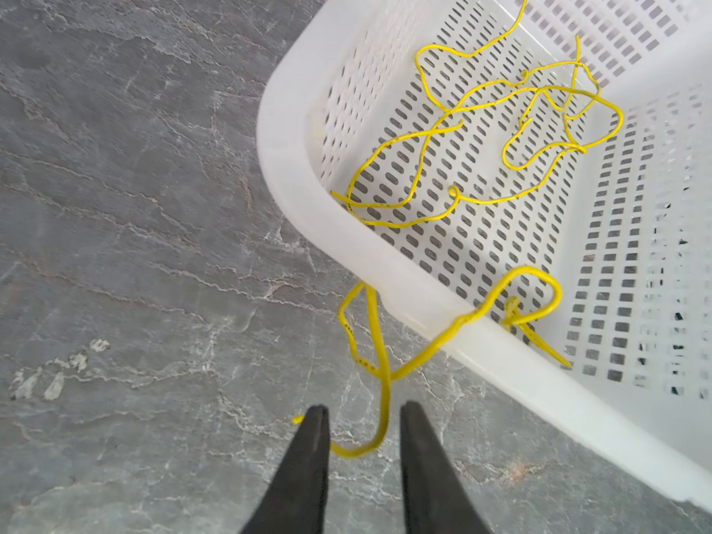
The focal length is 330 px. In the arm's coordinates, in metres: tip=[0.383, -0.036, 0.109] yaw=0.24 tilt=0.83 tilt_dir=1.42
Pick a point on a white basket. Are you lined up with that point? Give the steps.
White basket: pixel (646, 219)
Spot straight below the gripper: (288, 387)
Gap right in the picture ~ 0.244 m
Gap up in the picture ~ 0.102 m
Picture right, in the arm's axes = (cos(yaw), sin(yaw)) = (cos(0.24), sin(0.24)) = (0.971, 0.238)
Picture up, in the arm's axes = (-sin(yaw), cos(yaw)) = (-0.238, 0.971)
Move = gap right * picture right + gap up * picture up = 0.244 * (0.971, 0.238) + 0.102 * (-0.238, 0.971) = (0.213, 0.157) m
Target = tip + move = (0.383, -0.036) + (0.213, 0.157) = (0.596, 0.121) m
Length of the move = sqrt(0.213**2 + 0.157**2) = 0.265 m
Lined up (within 0.02 m)? 0.265 >= 0.02, so no
